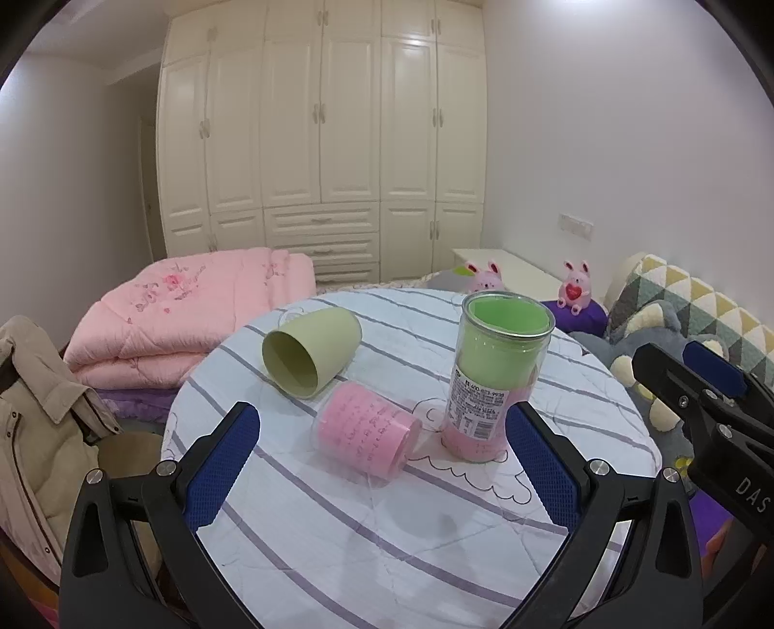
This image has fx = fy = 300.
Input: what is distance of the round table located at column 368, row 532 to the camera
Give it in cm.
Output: About 16.9 cm.
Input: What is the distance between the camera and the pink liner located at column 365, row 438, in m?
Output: About 0.197 m.
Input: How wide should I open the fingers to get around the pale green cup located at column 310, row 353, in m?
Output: About 0.075 m.
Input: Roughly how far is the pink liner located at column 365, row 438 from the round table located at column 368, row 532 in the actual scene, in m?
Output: About 0.071 m.
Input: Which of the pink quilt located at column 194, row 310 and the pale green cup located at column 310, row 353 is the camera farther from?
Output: The pink quilt.
